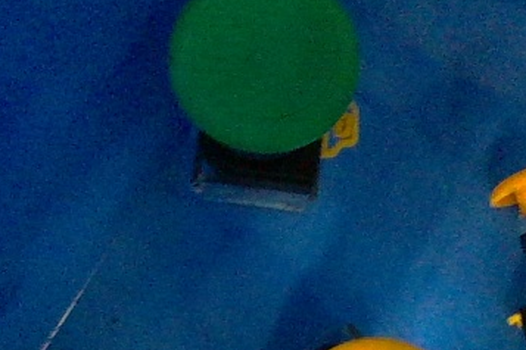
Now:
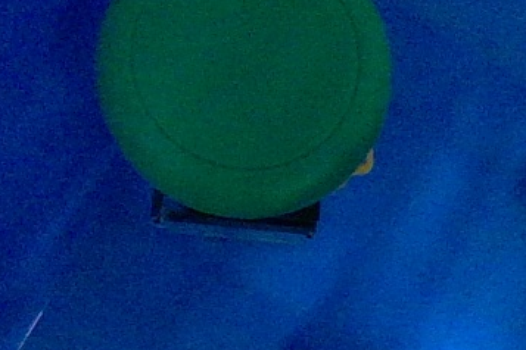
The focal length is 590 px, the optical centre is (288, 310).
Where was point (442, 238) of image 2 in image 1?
[420, 213]
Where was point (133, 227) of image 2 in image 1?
[174, 196]
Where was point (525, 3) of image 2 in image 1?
[487, 30]
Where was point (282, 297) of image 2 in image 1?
[290, 254]
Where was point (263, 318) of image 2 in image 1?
[274, 269]
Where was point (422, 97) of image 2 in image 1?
[404, 102]
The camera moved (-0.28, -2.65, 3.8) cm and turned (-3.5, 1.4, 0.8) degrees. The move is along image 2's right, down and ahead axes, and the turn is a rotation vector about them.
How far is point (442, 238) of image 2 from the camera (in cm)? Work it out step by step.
Same point in image 1: (420, 213)
Lens distortion: small
Without the rotation = (420, 213) rotated by (3.5, -1.4, -0.8) degrees = (405, 174)
Shift in y = 174 - 238 = -64 px
Pixels from centre = 174 - 310 = -136 px
Depth = (focal length · move down - pixels from centre · move ahead) / shift = (590 · (-2.65) - (-136) · 3.8) / (-64) = (-1563.5 - (-516.8)) / (-64) = -1046.7 / (-64) = 16.4 cm
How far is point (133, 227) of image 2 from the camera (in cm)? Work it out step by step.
Same point in image 1: (174, 196)
Lens distortion: small
Without the rotation = (174, 196) rotated by (3.5, -1.4, -0.8) degrees = (155, 159)
Shift in y = 159 - 227 = -68 px
Pixels from centre = 159 - 310 = -151 px
Depth = (focal length · move down - pixels from centre · move ahead) / shift = (590 · (-2.65) - (-151) · 3.8) / (-68) = (-1563.5 - (-573.8)) / (-68) = -989.7 / (-68) = 14.6 cm
